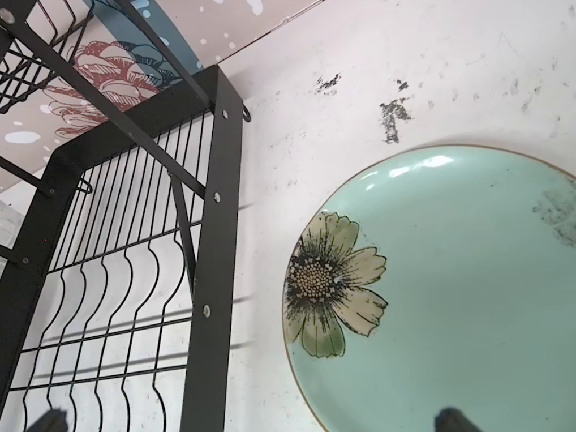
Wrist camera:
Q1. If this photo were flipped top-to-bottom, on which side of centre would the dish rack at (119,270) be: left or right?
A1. left

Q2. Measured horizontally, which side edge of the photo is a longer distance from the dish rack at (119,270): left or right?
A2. right

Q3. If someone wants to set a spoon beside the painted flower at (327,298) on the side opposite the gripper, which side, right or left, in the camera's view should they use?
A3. right

